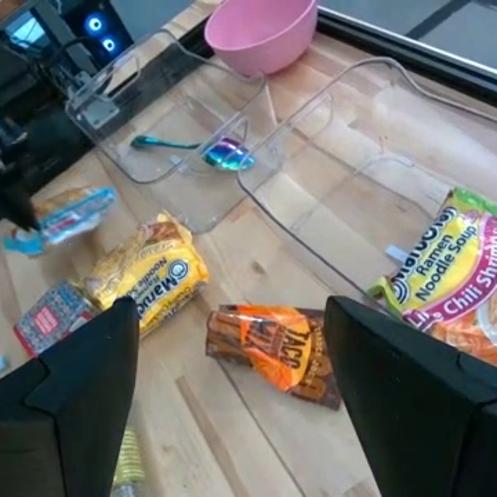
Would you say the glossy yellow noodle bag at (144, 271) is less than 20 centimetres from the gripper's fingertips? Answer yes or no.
no
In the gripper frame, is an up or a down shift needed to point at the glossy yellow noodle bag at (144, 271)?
down
